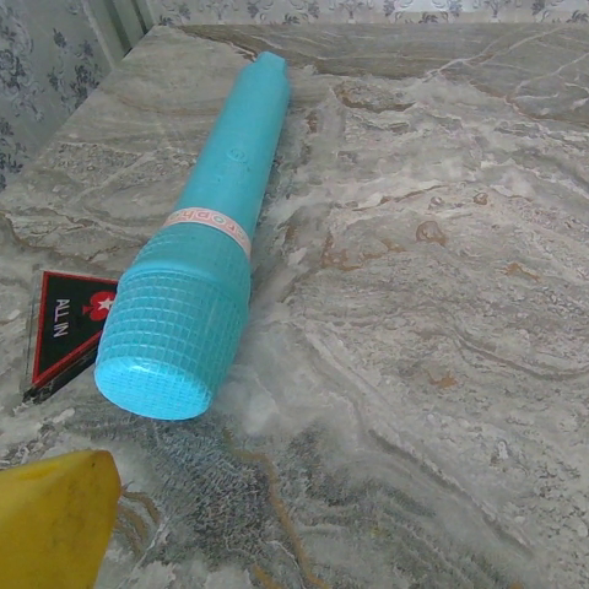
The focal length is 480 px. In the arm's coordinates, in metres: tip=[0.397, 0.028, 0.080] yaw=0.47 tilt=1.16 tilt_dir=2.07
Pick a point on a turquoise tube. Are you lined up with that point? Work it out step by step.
Turquoise tube: pixel (203, 246)
Where the gripper would land if lowered vertically: (367, 554)
Gap right in the picture: about -0.055 m
Gap up in the picture: about 0.088 m
Picture right, in the arm's axes = (cos(yaw), sin(yaw)) = (cos(0.47), sin(0.47)) = (0.892, 0.453)
Picture up, in the arm's axes = (-sin(yaw), cos(yaw)) = (-0.453, 0.892)
Move = gap right * picture right + gap up * picture up = -0.055 * (0.892, 0.453) + 0.088 * (-0.453, 0.892) = (-0.089, 0.054) m
Target = tip + move = (0.397, 0.028) + (-0.089, 0.054) = (0.308, 0.082) m
Length of the move = sqrt((-0.089)^2 + 0.054^2) = 0.104 m
Lined up (within 0.02 m)? 0.104 >= 0.02, so no
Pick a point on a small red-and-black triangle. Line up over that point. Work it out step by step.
Small red-and-black triangle: pixel (68, 324)
Where the gripper would land if lowered vertically: (367, 554)
Gap right in the picture: about -0.118 m
Gap up in the picture: about 0.080 m
Picture right, in the arm's axes = (cos(yaw), sin(yaw)) = (cos(0.47), sin(0.47)) = (0.892, 0.453)
Picture up, in the arm's axes = (-sin(yaw), cos(yaw)) = (-0.453, 0.892)
Move = gap right * picture right + gap up * picture up = -0.118 * (0.892, 0.453) + 0.080 * (-0.453, 0.892) = (-0.141, 0.018) m
Target = tip + move = (0.397, 0.028) + (-0.141, 0.018) = (0.256, 0.046) m
Length of the move = sqrt((-0.141)^2 + 0.018^2) = 0.142 m
Already lined up (within 0.02 m)? 0.142 >= 0.02, so no
